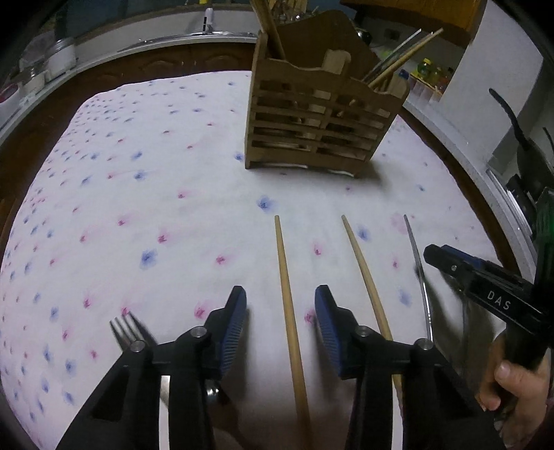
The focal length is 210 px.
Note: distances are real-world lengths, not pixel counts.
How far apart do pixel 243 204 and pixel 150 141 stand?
0.16 m

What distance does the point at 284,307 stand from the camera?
0.14 meters

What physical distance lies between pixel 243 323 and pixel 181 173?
149 mm

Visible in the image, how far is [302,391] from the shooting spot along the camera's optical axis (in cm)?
10.9

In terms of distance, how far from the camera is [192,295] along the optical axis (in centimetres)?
13.0

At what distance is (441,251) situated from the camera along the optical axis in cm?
14.8

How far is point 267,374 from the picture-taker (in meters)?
0.11

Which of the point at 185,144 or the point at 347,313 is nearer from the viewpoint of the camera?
the point at 347,313

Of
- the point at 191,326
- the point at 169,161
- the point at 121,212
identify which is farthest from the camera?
the point at 169,161

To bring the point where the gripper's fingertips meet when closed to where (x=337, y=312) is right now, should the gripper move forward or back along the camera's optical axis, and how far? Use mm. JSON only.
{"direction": "back", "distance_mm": 34}

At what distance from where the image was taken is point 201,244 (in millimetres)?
151

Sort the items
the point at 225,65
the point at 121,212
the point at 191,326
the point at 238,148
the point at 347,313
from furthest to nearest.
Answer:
1. the point at 225,65
2. the point at 238,148
3. the point at 121,212
4. the point at 191,326
5. the point at 347,313

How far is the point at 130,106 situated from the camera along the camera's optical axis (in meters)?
0.25

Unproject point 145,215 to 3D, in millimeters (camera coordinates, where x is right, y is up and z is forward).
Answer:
(-113, 18, 153)

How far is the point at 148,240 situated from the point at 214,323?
0.320 feet

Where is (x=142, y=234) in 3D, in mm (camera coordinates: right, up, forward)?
(-109, 2, 144)

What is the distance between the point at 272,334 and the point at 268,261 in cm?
5.3

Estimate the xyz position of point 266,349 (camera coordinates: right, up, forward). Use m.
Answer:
(-0.009, -0.071, 0.121)

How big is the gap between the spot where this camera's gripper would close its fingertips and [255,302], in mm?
20

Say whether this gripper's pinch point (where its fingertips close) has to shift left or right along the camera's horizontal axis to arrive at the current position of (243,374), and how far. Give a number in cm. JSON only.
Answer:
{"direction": "left", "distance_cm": 2.2}

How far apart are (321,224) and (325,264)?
0.124 ft

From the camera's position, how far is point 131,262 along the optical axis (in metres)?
0.13

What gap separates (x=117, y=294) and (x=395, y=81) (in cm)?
28.7

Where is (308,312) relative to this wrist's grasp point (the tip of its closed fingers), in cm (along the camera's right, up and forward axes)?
(2.0, -1.8, 1.0)

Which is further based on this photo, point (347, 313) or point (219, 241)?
point (219, 241)

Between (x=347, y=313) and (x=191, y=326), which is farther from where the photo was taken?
(x=191, y=326)

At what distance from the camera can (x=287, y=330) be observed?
0.430 feet
